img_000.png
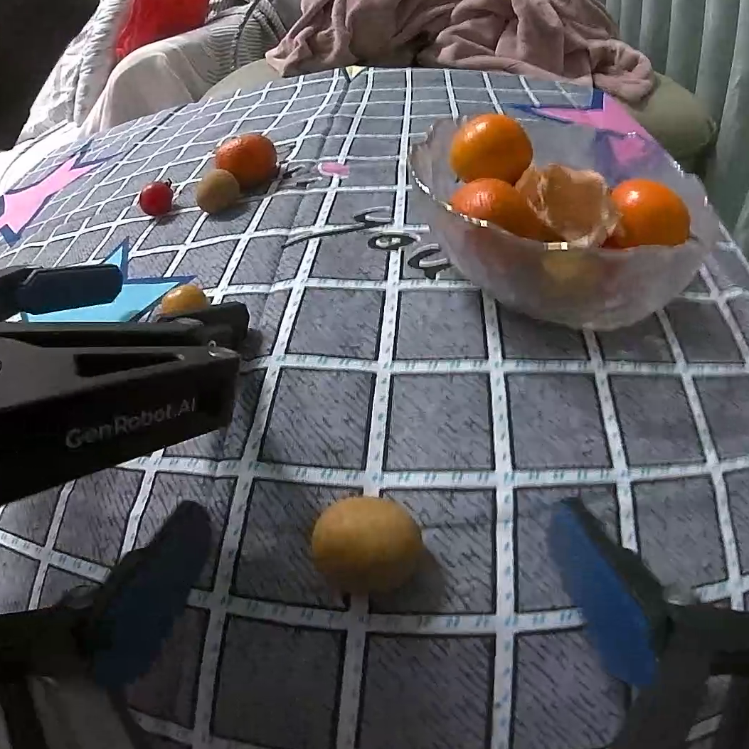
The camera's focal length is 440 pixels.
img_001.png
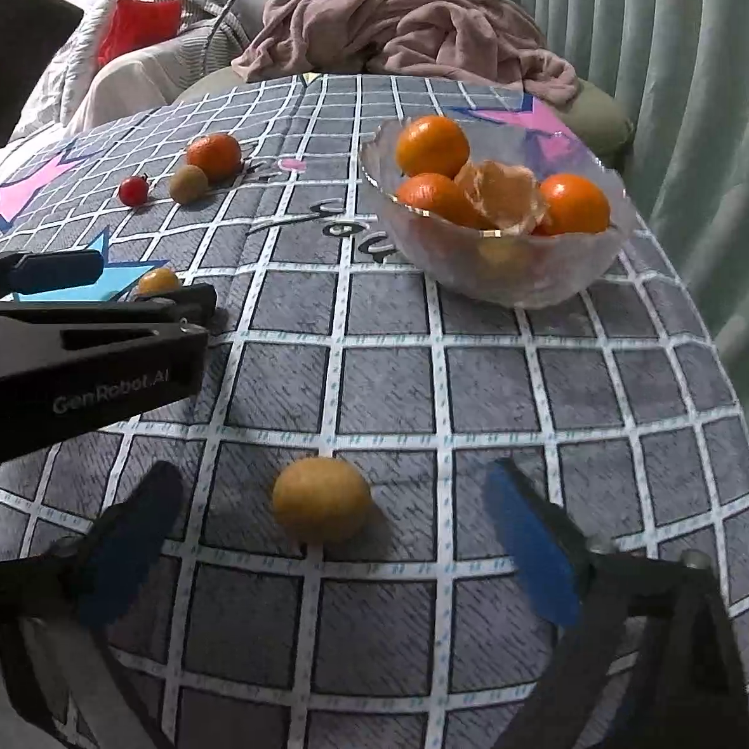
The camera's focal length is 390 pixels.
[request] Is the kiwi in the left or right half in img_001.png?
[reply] left
